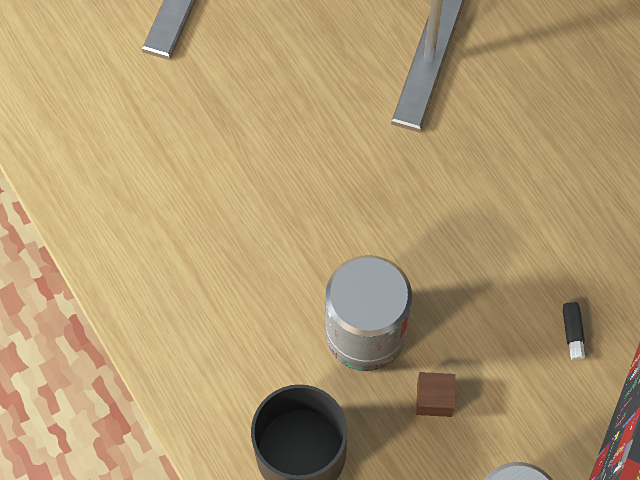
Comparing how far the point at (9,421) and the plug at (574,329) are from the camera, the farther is the point at (9,421).
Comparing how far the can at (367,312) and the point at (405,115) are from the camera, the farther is the point at (405,115).
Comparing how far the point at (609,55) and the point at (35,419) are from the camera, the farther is the point at (35,419).
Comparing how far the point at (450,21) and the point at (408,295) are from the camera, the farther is the point at (450,21).
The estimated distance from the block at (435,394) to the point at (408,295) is 0.1 m.
